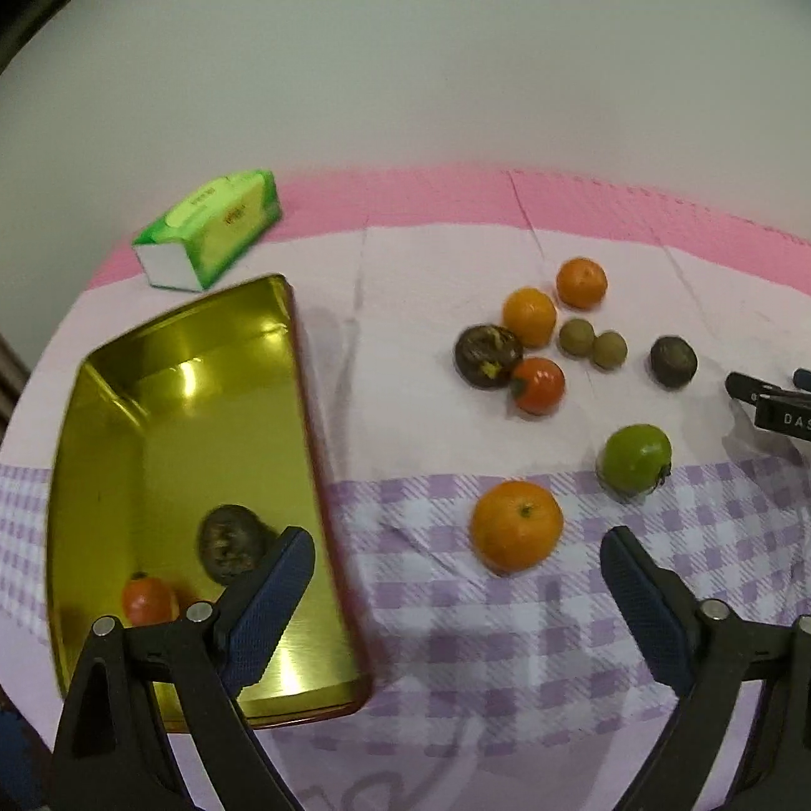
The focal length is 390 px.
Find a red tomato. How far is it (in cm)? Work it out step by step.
Location: (538, 378)
Edges: (532, 414), (543, 358)
Span in the image = sqrt((543 - 532)^2 + (414 - 358)^2) = 57 px
Real span ≈ 3.1 cm
Distance = focal length * real span / span in the image = 390 * 3.1 / 57 = 21.2 cm
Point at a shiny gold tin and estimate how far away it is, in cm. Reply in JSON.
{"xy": [188, 415], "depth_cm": 20.6}
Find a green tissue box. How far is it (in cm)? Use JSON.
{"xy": [205, 232], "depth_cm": 24.4}
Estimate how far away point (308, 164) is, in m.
0.370
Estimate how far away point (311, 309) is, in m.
0.259
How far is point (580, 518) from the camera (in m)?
0.184
